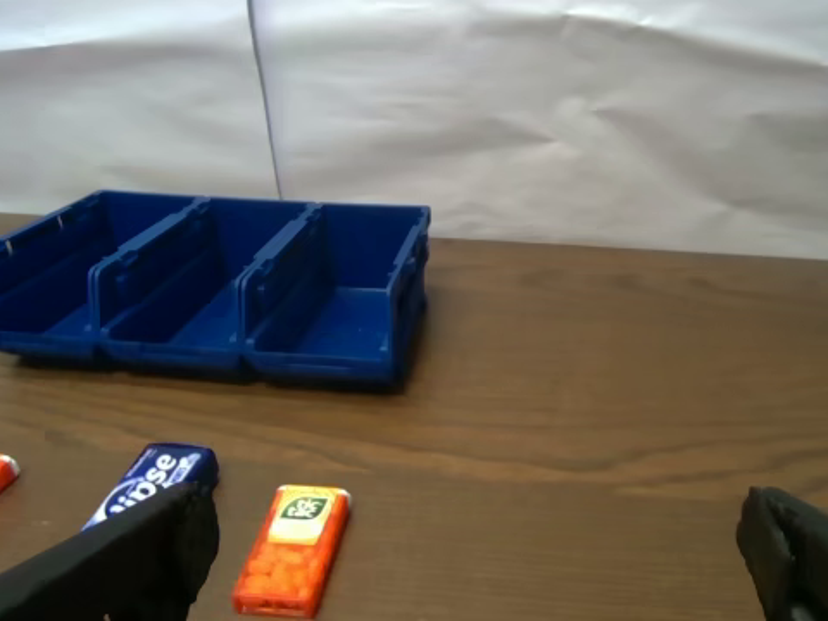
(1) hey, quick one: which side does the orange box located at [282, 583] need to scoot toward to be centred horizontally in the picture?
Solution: right
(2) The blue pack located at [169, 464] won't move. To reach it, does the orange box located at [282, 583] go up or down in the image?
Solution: up
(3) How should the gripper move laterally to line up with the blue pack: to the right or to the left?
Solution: left
